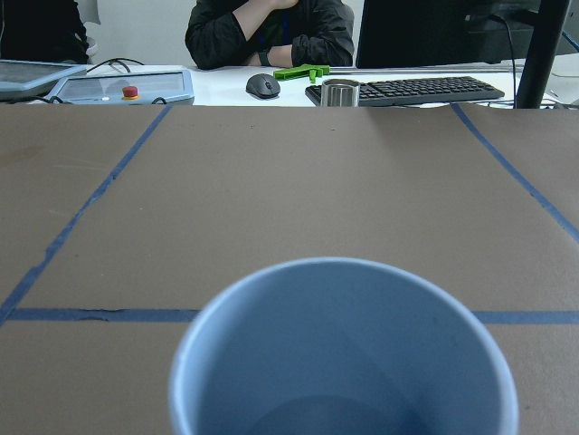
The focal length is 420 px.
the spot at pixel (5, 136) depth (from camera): 19.4in
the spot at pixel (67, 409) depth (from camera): 7.9in
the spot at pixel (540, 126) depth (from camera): 21.1in
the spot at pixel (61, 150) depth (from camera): 18.1in
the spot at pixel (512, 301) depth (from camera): 10.5in
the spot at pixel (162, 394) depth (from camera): 8.2in
